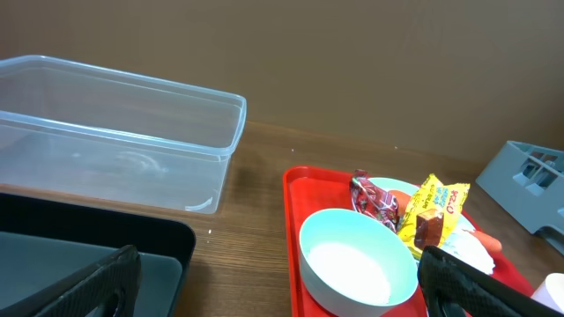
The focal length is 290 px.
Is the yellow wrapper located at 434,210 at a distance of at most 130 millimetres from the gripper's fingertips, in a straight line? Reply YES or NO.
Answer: NO
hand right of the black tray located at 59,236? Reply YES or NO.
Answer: YES
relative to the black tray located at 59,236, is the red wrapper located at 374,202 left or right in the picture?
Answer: right
